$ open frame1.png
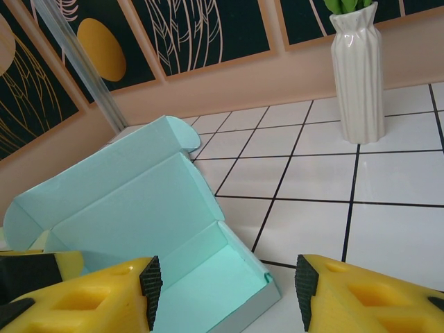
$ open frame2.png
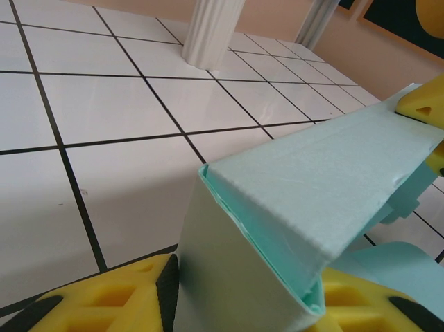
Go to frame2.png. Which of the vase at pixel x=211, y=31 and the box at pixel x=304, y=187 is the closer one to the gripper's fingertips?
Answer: The box
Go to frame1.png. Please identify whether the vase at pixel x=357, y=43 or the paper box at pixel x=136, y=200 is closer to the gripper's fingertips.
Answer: The paper box
